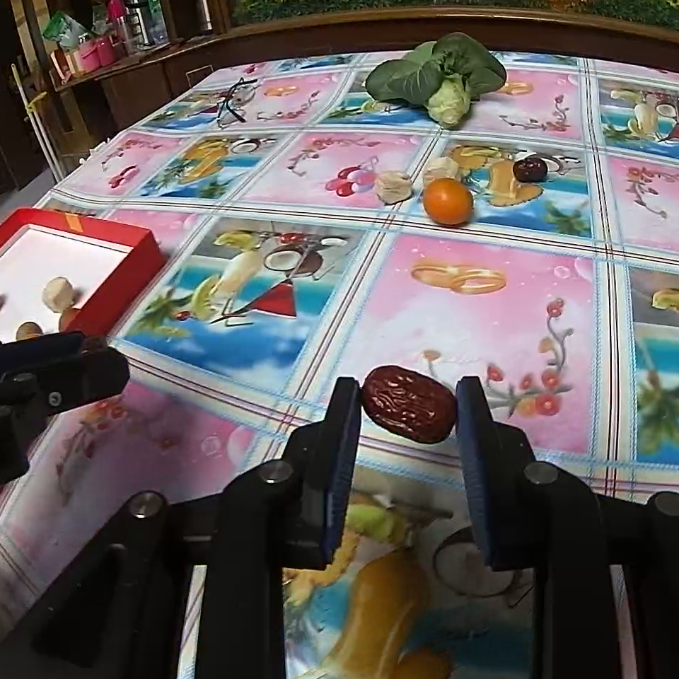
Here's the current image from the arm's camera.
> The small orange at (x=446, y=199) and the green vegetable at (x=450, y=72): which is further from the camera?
I'd go with the green vegetable.
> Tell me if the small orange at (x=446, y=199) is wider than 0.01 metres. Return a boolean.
True
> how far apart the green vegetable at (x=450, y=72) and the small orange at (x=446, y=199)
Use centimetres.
Best guess: 18.5 centimetres.
